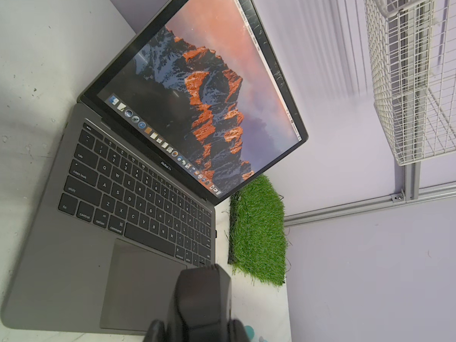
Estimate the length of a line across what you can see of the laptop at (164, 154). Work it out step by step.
True size ≈ 35.4 cm
Opposite edges: (31, 329), (262, 27)
Size in pixels = √((262 - 31)² + (329 - 27)²) = 380 px
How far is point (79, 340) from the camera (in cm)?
23.8
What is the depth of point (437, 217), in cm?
72.5
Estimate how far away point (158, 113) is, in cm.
32.7
